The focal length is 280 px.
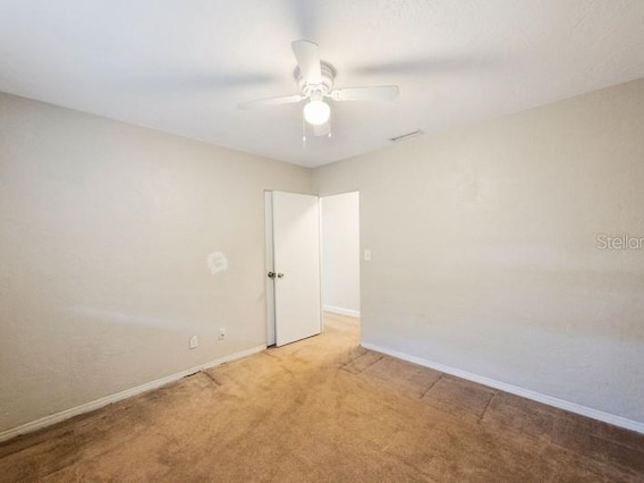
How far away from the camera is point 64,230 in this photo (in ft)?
7.13

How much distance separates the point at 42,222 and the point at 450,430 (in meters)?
3.41

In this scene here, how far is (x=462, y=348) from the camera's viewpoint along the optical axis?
2783 mm

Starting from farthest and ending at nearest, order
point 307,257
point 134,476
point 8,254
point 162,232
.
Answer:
1. point 307,257
2. point 162,232
3. point 8,254
4. point 134,476

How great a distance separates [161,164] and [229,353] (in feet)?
7.08

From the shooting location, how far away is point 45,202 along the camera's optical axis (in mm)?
2099

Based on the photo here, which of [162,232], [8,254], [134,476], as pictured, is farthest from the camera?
[162,232]

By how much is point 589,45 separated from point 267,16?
1801mm

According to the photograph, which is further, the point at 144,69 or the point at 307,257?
the point at 307,257

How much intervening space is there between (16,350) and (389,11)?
10.5ft

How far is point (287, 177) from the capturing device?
3824mm

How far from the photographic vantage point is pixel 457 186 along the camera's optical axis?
9.14ft

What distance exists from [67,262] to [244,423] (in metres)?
1.88

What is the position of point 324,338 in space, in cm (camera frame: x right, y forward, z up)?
(4, 393, -138)

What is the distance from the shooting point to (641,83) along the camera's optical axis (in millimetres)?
1916

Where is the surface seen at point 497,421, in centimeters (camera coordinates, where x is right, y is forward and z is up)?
(133, 211, -136)

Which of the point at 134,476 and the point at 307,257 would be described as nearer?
the point at 134,476

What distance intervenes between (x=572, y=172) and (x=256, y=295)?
10.8 ft

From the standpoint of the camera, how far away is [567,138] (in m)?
2.19

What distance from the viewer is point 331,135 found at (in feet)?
9.36

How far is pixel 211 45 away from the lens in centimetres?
153

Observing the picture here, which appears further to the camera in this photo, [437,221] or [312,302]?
[312,302]

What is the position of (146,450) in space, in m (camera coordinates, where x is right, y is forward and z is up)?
(-1.17, 1.84, -1.40)
